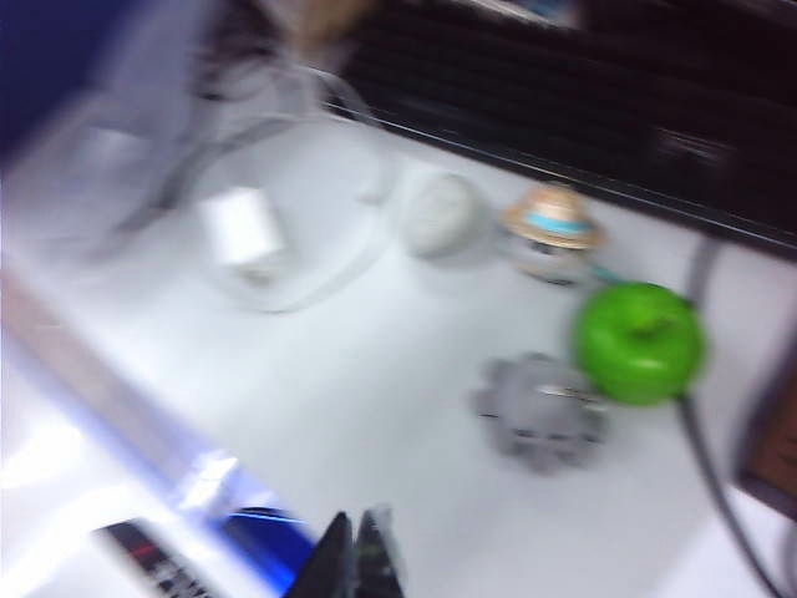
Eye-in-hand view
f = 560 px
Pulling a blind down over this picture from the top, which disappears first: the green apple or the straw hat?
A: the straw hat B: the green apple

A

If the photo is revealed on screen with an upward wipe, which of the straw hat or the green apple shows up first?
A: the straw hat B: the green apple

B

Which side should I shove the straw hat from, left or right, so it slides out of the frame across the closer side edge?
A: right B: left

B

